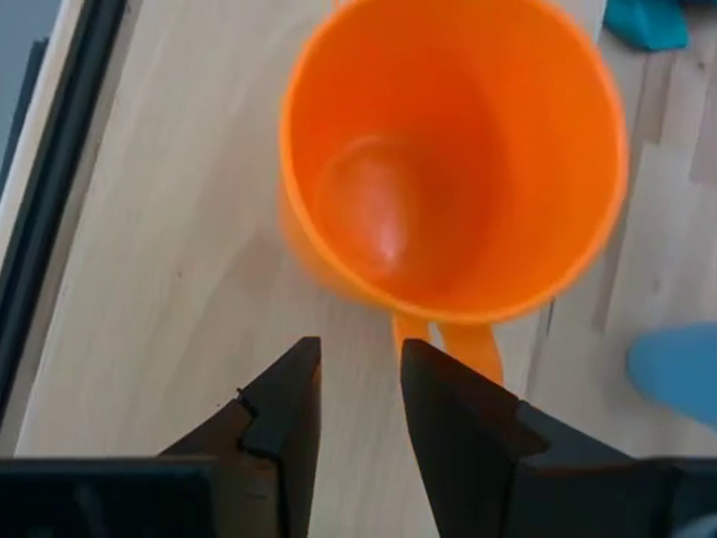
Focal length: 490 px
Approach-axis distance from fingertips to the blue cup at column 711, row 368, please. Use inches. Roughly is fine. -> 6
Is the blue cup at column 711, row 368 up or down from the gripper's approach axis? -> down
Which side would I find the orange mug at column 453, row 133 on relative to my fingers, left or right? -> right
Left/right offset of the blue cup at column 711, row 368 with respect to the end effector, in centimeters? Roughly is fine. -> right: 22
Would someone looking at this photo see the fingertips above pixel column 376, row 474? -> yes
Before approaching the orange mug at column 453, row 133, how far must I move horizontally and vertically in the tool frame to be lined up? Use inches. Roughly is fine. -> right: 1; up: 2
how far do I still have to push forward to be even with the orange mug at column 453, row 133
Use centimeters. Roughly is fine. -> 7
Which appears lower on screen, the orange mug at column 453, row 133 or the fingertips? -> the fingertips
